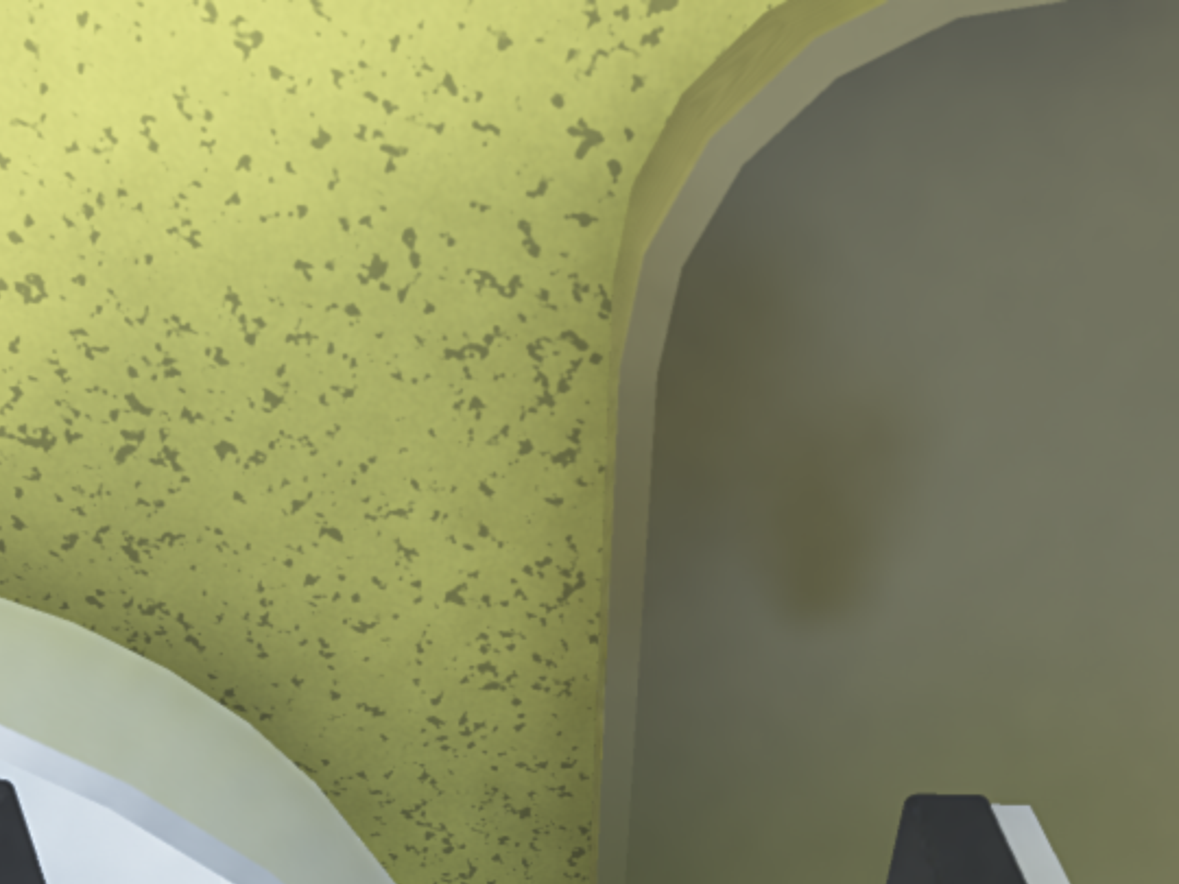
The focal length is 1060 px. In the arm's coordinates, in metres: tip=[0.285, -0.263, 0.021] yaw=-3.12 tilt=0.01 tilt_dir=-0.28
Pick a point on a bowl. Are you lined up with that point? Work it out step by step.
Bowl: at (108, 878)
Spot straight below the gripper: (486, 664)
Gap right in the picture ≈ -0.050 m
Gap up in the picture ≈ -0.034 m
Picture right, in the arm's axes = (cos(yaw), sin(yaw)) = (cos(-3.12), sin(-3.12)) = (-1.000, -0.022)
Picture up, in the arm's axes = (-sin(yaw), cos(yaw)) = (0.022, -1.000)
Move = gap right × picture right + gap up × picture up = -0.050 × (-1.000, -0.022) + (-0.034) × (0.022, -1.000) = (0.049, 0.035) m
New position = tip + move = (0.285, -0.263) + (0.049, 0.035) = (0.334, -0.228) m
Length of the move = √(0.049² + 0.035²) = 0.060 m
Lined up (within 0.02 m)? 0.060 ≥ 0.02, so no
